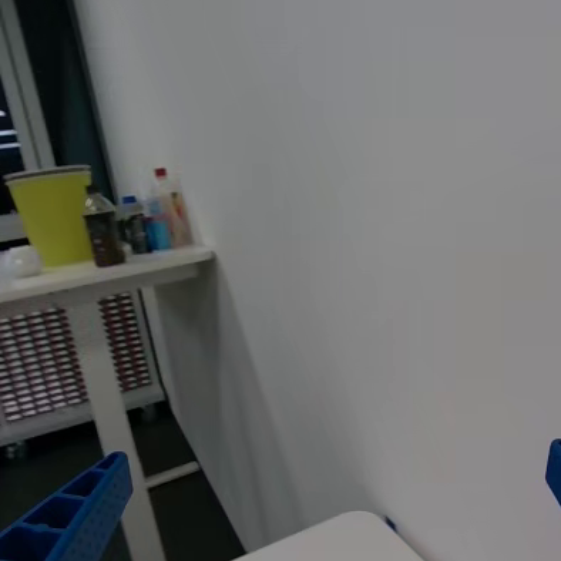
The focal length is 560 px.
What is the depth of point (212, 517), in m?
2.253
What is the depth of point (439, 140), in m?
0.474
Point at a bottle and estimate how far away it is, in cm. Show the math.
Position in the image: (100, 219)
Opposite edges: (87, 228), (115, 222)
Size in the image = sqrt((115 - 87)^2 + (228 - 222)^2) = 29 px
True size ≈ 6.2 cm
Depth = focal length * true size / size in the image = 560 * 6.2 / 29 = 119.7 cm
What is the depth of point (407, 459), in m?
0.657
